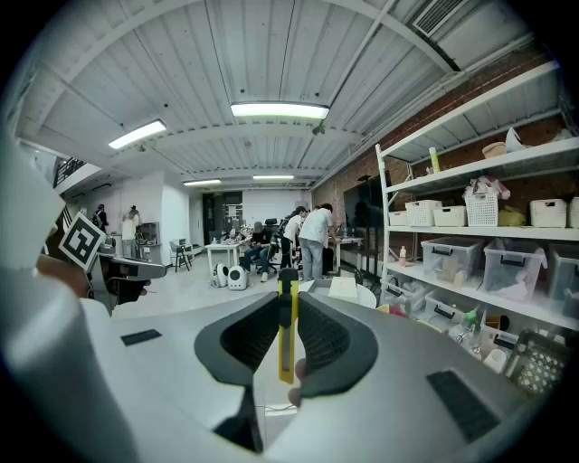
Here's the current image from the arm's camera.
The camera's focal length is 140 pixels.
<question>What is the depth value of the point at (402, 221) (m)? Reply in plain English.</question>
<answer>The camera is separated from the point at (402, 221) by 1.141 meters.</answer>
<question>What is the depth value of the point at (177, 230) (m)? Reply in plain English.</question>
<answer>The camera is separated from the point at (177, 230) by 3.837 meters.</answer>
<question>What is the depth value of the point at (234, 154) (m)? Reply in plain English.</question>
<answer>The camera is separated from the point at (234, 154) by 3.129 meters.</answer>
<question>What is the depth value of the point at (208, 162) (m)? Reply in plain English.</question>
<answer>The camera is separated from the point at (208, 162) by 3.321 meters.</answer>
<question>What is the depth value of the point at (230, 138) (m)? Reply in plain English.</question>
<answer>The camera is separated from the point at (230, 138) by 2.430 meters.</answer>
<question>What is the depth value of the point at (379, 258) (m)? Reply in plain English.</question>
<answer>The camera is separated from the point at (379, 258) by 2.272 meters.</answer>
